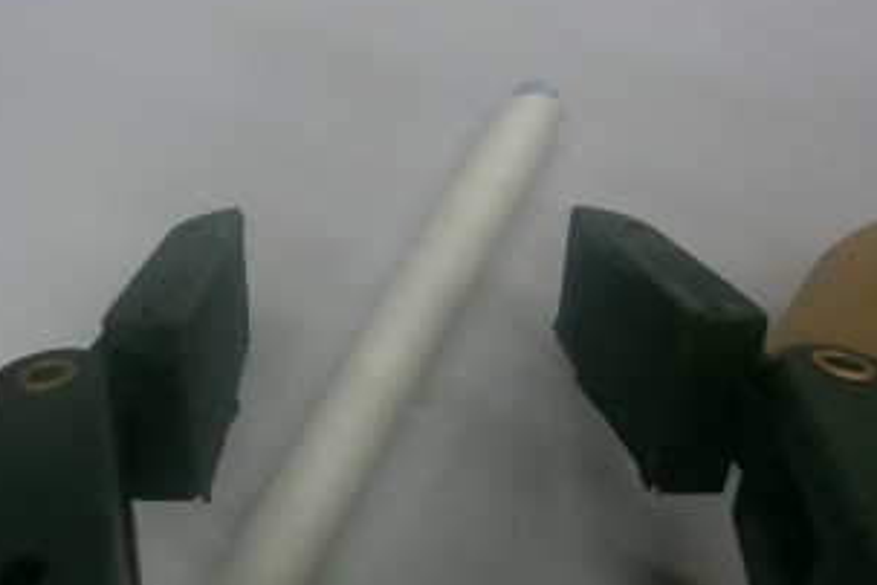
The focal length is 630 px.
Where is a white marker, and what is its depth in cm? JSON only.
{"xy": [305, 508], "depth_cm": 8.6}
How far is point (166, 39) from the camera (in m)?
0.142
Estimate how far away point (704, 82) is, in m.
0.140
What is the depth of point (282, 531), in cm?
8.5
